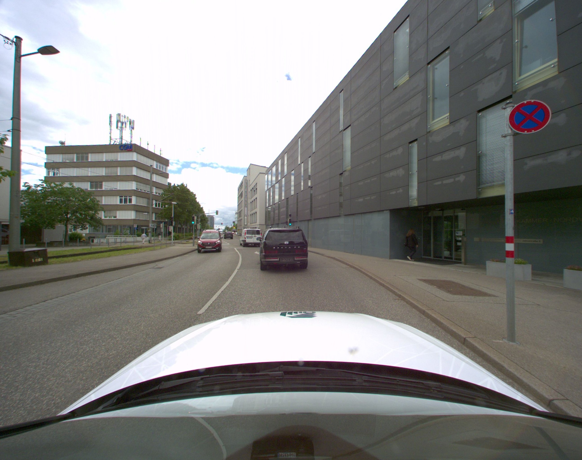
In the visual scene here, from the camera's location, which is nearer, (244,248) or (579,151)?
(579,151)

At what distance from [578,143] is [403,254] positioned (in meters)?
7.82

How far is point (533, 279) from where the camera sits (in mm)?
6989

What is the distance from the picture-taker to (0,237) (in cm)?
1684

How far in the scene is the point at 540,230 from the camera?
8682 mm

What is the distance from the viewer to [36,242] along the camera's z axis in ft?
89.1

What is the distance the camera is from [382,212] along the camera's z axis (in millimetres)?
12760

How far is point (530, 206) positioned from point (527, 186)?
3.35 metres

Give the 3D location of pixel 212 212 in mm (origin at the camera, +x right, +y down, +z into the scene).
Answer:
(-18897, -3637, 50035)

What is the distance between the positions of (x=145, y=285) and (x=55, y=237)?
116 feet

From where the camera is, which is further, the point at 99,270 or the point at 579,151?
the point at 99,270

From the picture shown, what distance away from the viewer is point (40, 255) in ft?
30.5

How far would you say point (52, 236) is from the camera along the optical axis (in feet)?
94.3

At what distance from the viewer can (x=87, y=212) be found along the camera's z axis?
25.4 meters

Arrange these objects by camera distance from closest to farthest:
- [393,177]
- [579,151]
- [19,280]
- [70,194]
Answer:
[579,151] < [19,280] < [393,177] < [70,194]

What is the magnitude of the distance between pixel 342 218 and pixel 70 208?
3165 centimetres

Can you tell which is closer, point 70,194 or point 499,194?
point 499,194

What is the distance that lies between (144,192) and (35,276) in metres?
54.0

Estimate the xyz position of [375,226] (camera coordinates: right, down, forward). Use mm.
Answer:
(4923, -135, 13334)

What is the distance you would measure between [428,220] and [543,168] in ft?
22.5

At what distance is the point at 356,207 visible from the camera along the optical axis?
48.6 feet

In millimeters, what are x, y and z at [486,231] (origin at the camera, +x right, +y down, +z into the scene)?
(8999, 106, 10258)

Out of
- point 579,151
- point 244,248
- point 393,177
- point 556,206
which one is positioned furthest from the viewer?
point 244,248
